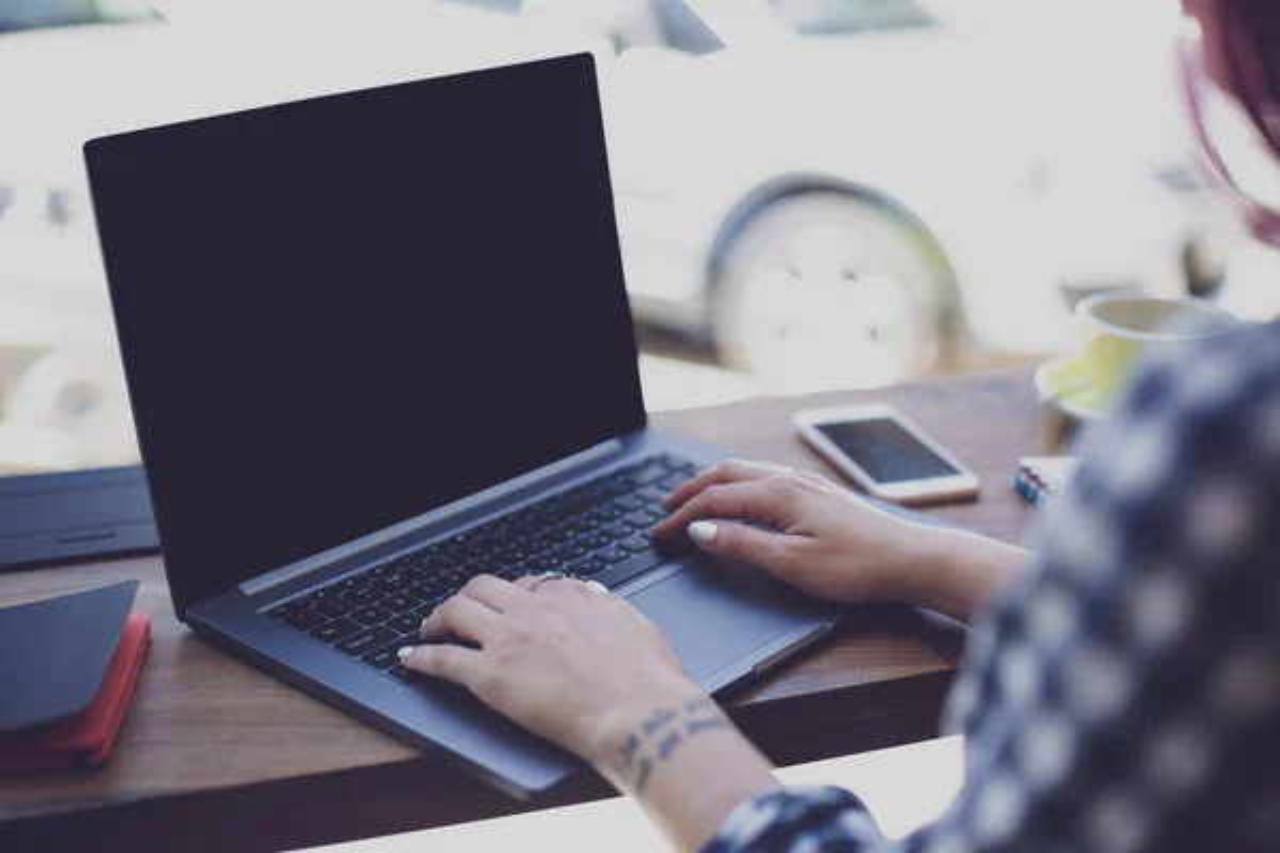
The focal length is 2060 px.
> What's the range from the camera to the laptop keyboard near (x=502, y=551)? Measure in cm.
Roughly 116.2 cm.
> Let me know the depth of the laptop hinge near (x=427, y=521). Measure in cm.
It's roughly 119.8 cm from the lens.
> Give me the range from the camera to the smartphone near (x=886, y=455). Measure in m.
Roughly 1.302 m.
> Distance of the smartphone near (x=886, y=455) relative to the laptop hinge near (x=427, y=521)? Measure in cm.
Straight line: 30.0 cm.
